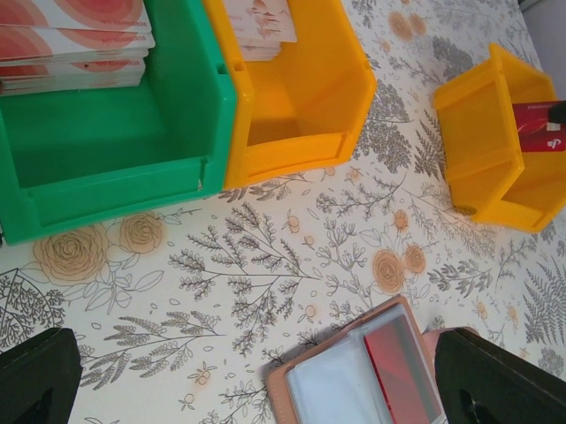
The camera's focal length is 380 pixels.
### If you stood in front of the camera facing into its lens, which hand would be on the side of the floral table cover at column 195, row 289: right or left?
right

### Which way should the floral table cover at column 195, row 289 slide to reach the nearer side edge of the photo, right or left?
left

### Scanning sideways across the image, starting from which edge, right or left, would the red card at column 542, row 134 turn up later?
left

